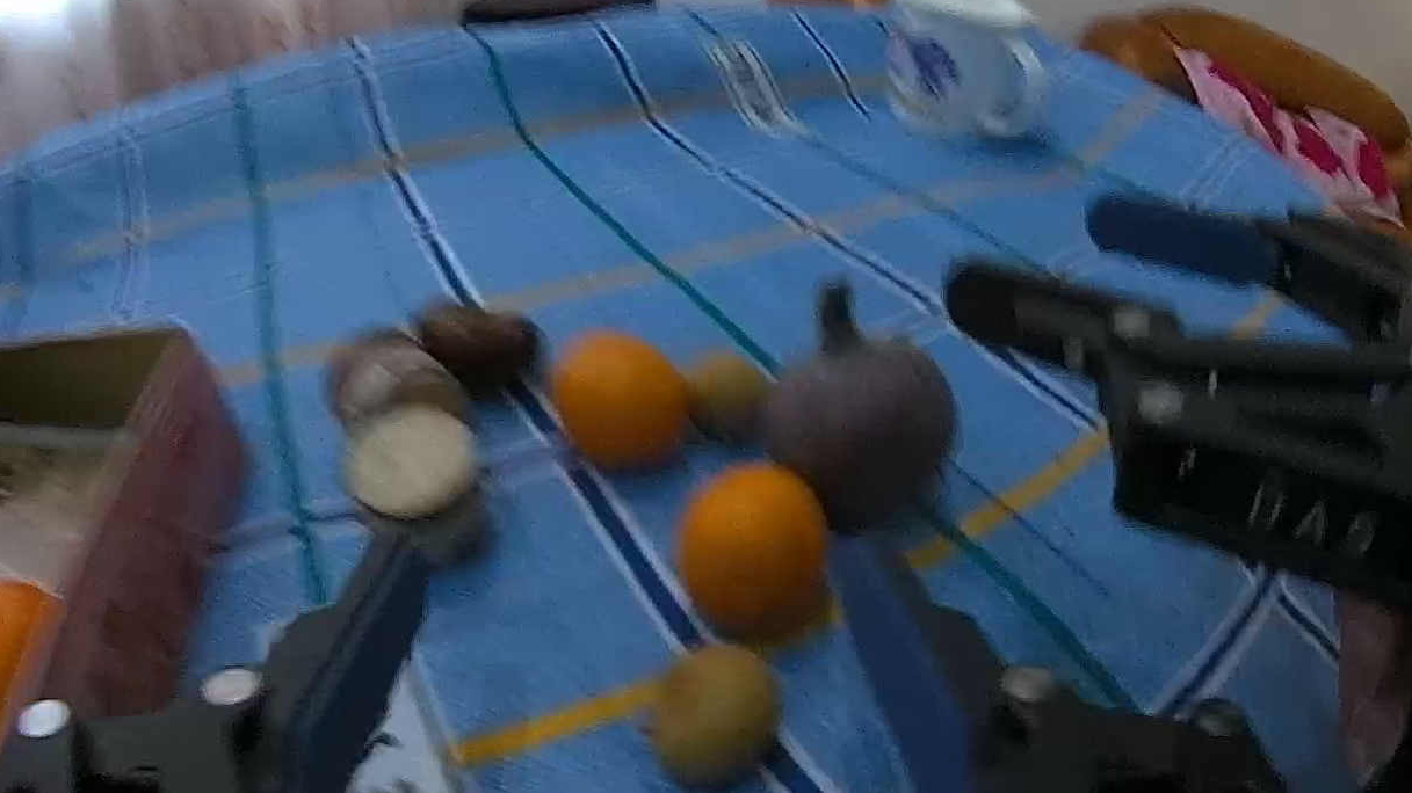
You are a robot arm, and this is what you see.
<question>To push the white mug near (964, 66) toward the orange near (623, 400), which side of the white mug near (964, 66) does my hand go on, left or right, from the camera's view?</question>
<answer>right</answer>
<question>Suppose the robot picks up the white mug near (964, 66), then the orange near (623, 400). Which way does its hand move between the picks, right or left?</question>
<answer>left</answer>
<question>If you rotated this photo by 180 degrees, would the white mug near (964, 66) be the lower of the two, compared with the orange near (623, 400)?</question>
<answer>yes</answer>
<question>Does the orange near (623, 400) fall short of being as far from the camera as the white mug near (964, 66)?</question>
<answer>yes</answer>
